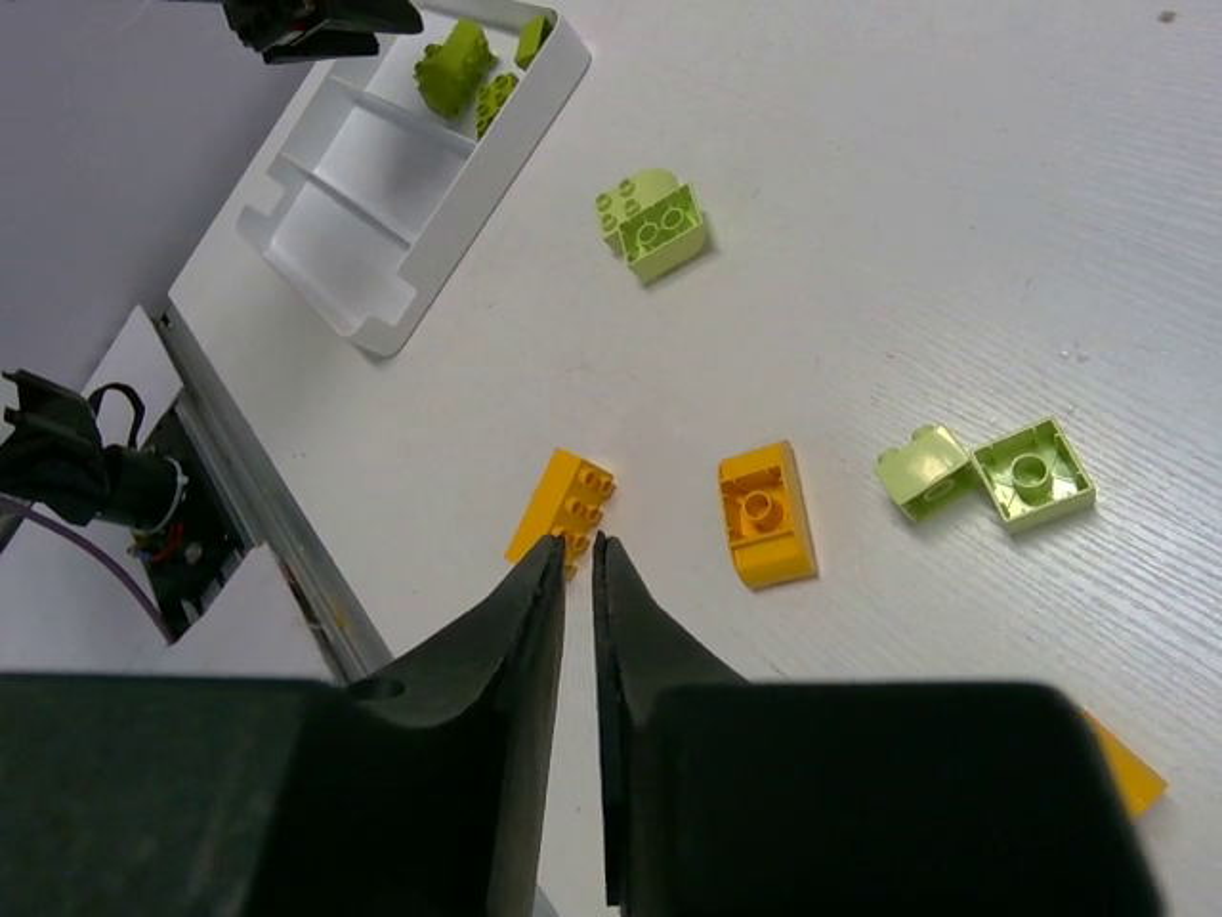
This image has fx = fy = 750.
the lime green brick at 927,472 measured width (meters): 0.032
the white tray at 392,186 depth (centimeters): 60.5
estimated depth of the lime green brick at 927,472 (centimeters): 28.6
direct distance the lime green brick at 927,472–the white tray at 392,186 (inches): 19.5
